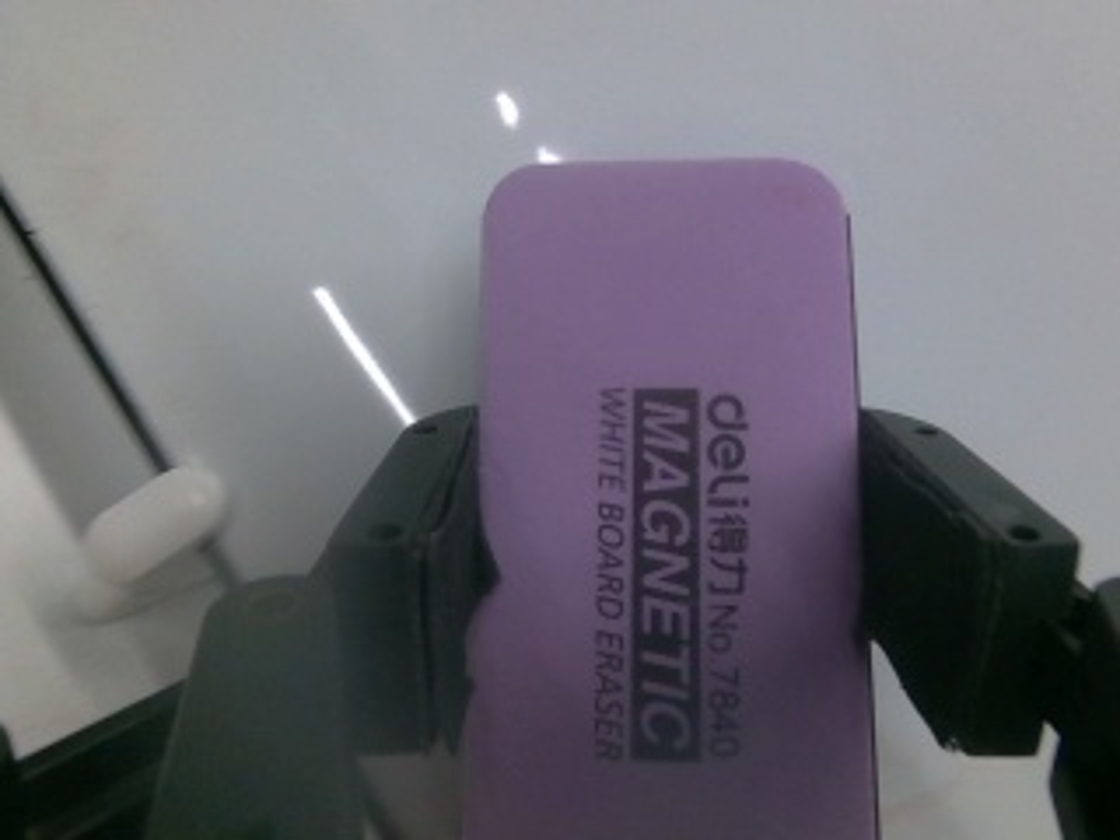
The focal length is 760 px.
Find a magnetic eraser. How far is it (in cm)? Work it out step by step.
Position in the image: (666, 722)
Endpoints: (481, 500), (855, 500)
Size in the image = 855 - 481 = 374 px
True size ≈ 4.3 cm
Distance from the camera = focal length · true size / size in the image = 760 · 4.3 / 374 = 8.7 cm
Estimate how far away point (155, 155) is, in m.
0.135
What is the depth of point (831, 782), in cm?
8.3
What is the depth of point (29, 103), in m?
0.137
